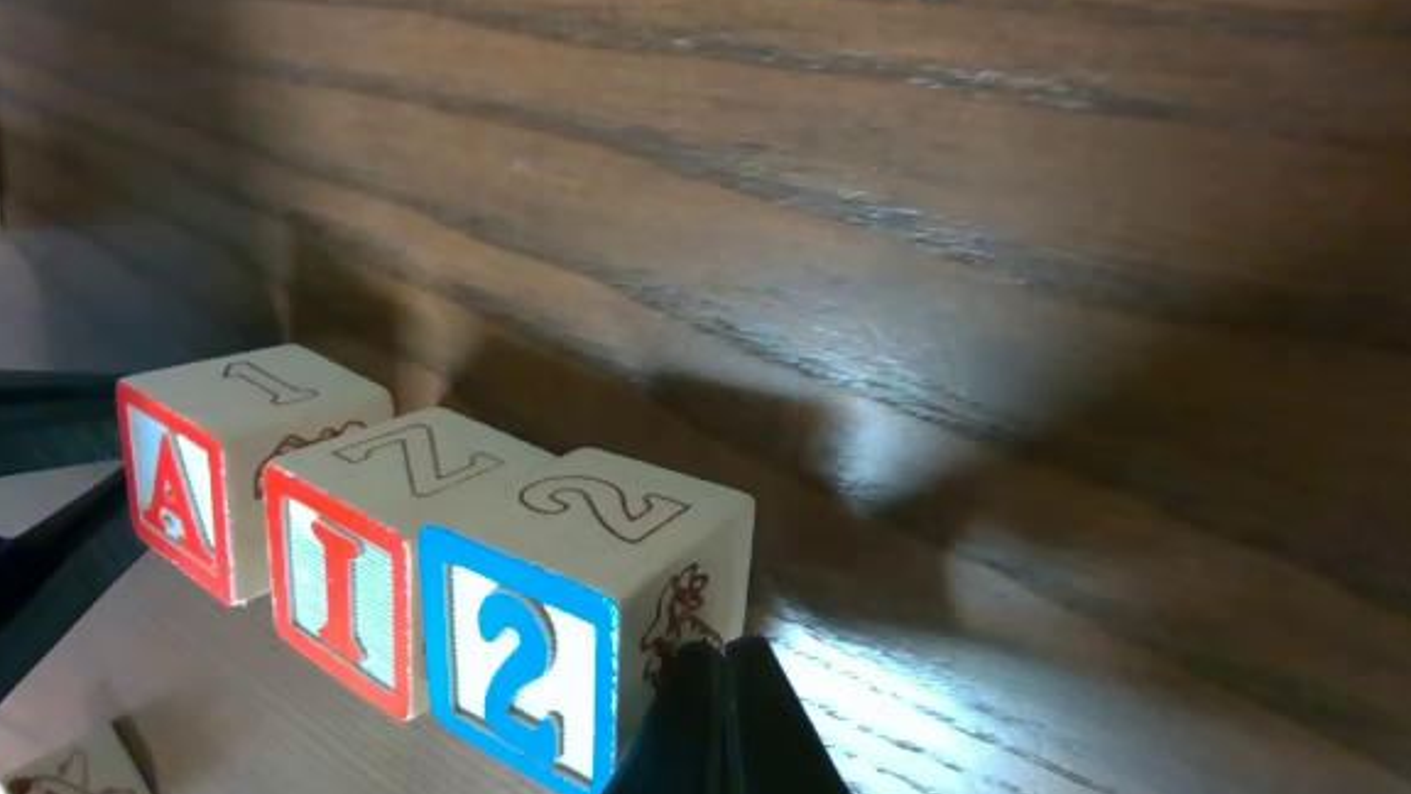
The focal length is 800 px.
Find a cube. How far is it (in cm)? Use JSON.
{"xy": [221, 412], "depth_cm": 12.0}
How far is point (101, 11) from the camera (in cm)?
15.3
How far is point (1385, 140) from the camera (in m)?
0.064
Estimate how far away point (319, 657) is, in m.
0.112
